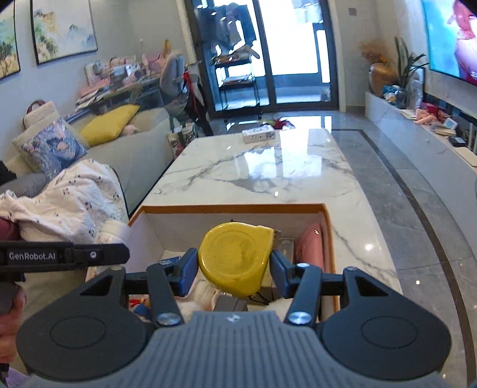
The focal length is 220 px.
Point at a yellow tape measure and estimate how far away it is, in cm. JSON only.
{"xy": [235, 258], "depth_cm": 13.7}
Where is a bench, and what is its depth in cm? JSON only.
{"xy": [268, 172], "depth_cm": 62.3}
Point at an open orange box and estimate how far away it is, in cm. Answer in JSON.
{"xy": [232, 208], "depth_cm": 33.0}
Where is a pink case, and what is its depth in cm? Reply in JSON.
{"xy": [310, 246], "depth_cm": 29.2}
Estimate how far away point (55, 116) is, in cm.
111.2
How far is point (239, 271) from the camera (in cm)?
13.1
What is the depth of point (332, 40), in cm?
194.7
